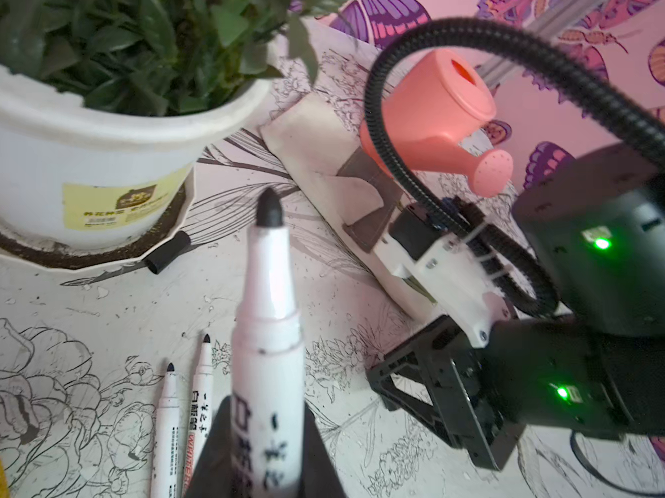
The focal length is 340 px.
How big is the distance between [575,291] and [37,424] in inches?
10.69

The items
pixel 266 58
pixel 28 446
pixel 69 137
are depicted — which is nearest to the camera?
pixel 69 137

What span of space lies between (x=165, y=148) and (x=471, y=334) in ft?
0.669

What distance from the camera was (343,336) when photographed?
30.9cm

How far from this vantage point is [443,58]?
388 mm

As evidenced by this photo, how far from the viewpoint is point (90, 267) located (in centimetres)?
17.8

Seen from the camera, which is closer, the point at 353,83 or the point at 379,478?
the point at 379,478

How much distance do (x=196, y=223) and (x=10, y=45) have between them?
7.27 inches

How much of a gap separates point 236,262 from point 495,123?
696 millimetres

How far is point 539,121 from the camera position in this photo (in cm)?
71.4

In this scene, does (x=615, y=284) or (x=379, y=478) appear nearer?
(x=615, y=284)

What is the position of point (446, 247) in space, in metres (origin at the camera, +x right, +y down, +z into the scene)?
(0.072, -0.002, 0.245)

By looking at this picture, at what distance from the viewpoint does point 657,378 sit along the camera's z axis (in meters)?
0.184

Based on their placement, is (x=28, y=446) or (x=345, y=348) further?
(x=345, y=348)

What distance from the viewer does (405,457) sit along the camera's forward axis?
30.4cm

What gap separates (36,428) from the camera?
0.507 feet

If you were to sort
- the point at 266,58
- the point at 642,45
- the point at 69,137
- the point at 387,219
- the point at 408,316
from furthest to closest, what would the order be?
the point at 642,45, the point at 387,219, the point at 408,316, the point at 266,58, the point at 69,137

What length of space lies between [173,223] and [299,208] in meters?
0.129

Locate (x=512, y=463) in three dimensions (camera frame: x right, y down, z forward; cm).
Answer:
(16.7, 19.4, 38.6)

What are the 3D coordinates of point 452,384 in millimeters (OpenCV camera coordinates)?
(66, 73, 220)

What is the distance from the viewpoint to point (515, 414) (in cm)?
22.7

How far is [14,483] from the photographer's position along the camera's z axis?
0.471 ft

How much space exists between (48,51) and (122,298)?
0.520 ft
